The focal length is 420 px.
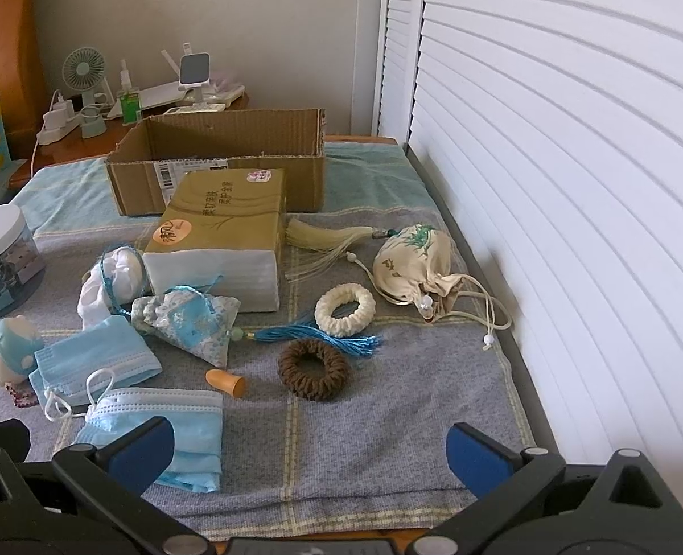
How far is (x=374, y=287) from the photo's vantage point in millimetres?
337

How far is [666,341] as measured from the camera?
0.519ft

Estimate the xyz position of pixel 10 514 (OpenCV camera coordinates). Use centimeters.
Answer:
(-5.2, 3.6, 4.3)

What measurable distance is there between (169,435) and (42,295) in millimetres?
305

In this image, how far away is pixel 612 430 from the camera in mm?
192

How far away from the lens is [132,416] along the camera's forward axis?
203 millimetres

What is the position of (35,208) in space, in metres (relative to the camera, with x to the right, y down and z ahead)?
(-0.401, -0.105, 0.450)

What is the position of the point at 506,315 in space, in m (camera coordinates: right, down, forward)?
(0.136, 0.029, 0.329)

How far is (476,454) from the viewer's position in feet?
0.37

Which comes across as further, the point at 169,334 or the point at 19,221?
the point at 19,221

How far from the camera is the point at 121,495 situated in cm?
6.1

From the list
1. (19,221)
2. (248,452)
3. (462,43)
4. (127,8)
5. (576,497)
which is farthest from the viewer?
(127,8)

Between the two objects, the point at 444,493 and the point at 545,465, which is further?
the point at 444,493

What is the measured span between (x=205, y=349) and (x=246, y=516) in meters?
0.12

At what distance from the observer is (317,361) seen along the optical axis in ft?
0.90

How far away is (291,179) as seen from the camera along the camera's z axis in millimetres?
401

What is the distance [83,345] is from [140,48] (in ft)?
3.24

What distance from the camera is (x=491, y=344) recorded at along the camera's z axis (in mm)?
294

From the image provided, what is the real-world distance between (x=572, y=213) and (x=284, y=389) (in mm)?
219

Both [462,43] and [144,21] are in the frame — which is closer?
[462,43]

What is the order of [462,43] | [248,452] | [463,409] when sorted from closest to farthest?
[248,452], [463,409], [462,43]

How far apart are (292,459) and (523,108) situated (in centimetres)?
29.8

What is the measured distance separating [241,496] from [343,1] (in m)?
1.07
